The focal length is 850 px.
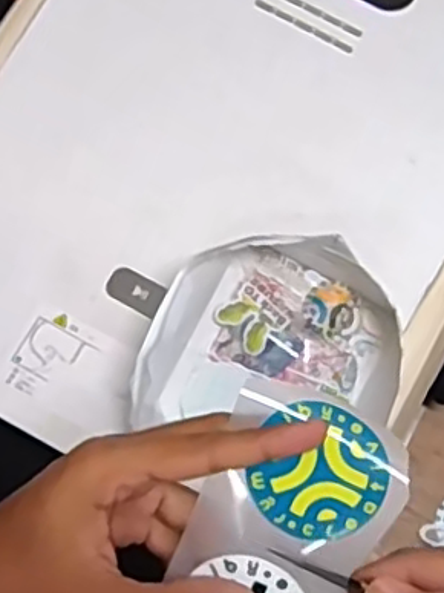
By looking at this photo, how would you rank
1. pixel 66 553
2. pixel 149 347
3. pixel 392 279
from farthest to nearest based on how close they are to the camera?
pixel 392 279, pixel 149 347, pixel 66 553

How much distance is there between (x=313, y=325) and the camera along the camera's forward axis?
57.9 cm

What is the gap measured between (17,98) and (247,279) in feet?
0.715

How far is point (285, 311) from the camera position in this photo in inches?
22.87

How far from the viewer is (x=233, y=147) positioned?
0.637m

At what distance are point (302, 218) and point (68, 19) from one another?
23.0cm

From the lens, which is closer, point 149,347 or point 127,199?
point 149,347

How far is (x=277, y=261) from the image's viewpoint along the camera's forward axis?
59.6 cm

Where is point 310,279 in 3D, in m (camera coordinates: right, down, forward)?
(0.061, -0.011, 0.594)

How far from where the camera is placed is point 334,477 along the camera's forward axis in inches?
13.71

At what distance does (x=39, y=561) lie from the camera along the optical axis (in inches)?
13.17

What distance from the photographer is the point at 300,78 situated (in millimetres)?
650

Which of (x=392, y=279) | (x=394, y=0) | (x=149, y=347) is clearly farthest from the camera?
(x=394, y=0)

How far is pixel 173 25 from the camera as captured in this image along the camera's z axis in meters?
0.658

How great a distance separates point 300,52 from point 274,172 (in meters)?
0.096

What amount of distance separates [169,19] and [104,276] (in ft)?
0.677

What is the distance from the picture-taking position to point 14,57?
648 millimetres

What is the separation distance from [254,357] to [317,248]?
0.274 feet

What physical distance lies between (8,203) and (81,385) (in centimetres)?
14.5

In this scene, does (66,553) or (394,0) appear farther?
(394,0)

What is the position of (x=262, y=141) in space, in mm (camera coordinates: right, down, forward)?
(30, -114, 639)

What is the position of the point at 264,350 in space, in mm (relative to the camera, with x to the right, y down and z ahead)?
(28, 36, 570)
